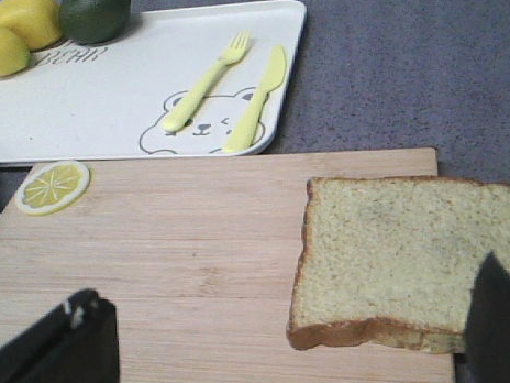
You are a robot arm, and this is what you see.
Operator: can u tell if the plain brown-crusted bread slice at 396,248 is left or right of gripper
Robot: Right
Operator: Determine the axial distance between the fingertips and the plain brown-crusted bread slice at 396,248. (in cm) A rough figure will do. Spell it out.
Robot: Eighteen centimetres
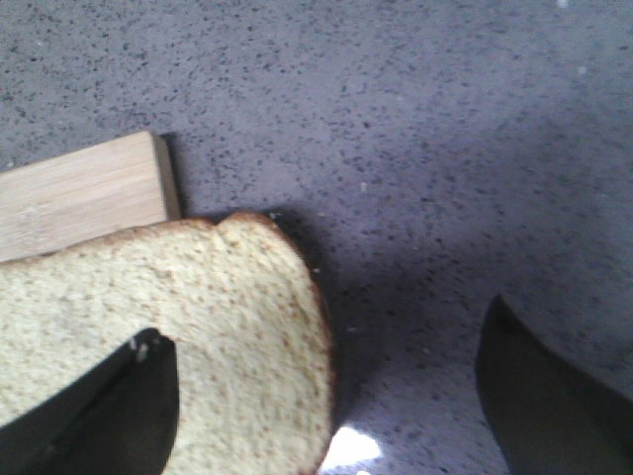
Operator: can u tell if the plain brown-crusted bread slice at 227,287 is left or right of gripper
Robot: Left
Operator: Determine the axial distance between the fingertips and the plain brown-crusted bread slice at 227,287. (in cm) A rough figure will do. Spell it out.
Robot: Seven centimetres
